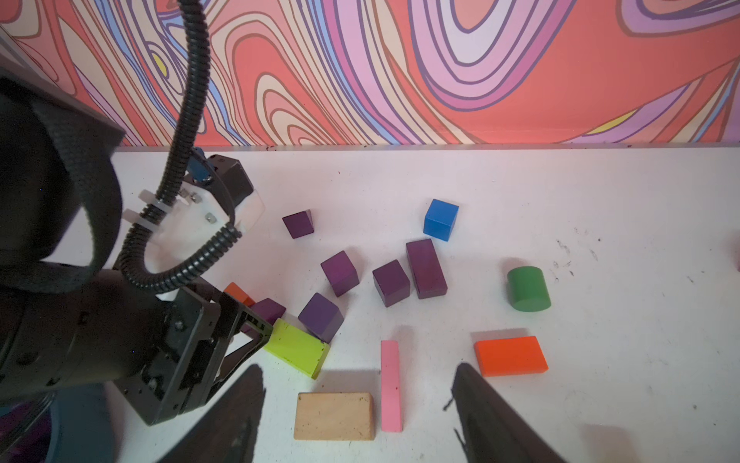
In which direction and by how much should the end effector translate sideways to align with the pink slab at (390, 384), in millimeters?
26 millimeters right
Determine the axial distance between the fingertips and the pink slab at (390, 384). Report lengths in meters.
Approximately 0.074 meters
